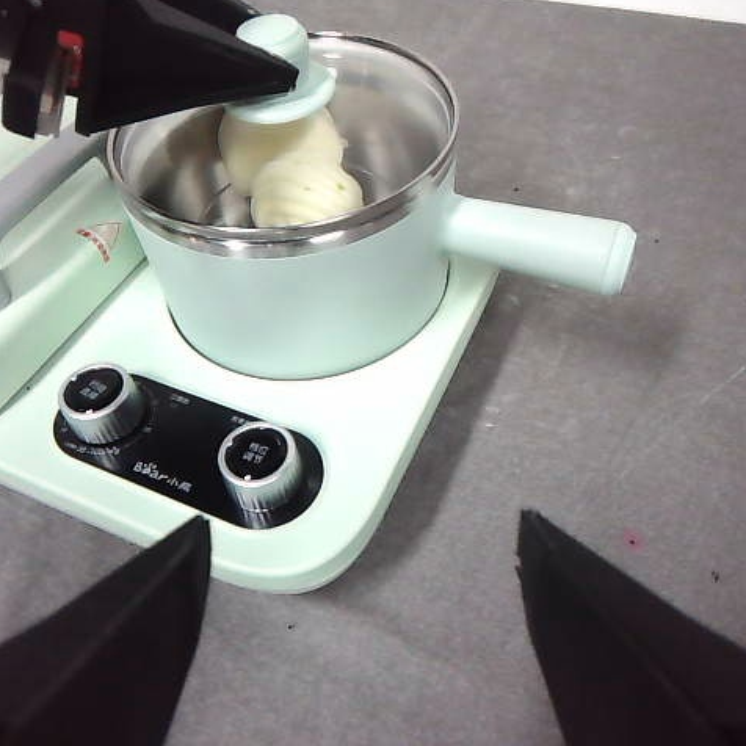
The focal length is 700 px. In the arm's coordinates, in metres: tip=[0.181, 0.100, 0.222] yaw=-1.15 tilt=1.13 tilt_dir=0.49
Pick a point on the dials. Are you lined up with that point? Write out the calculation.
Dials: pixel (177, 439)
Where the gripper would land if lowered vertically: below the image
Error right in the image ≈ -0.102 m
Error up in the image ≈ 0.133 m
Image right, in the arm's axes = (cos(yaw), sin(yaw)) = (cos(-1.15), sin(-1.15)) = (0.408, -0.913)
Image up, in the arm's axes = (-sin(yaw), cos(yaw)) = (0.913, 0.408)
Move = error right * image right + error up * image up = -0.102 * (0.408, -0.913) + 0.133 * (0.913, 0.408) = (0.080, 0.147) m
New position = tip + move = (0.181, 0.100) + (0.080, 0.147) = (0.261, 0.247) m
Distance to move = sqrt(0.080^2 + 0.147^2) = 0.167 m
Lined up (within 0.02 m)? 0.167 >= 0.02, so no
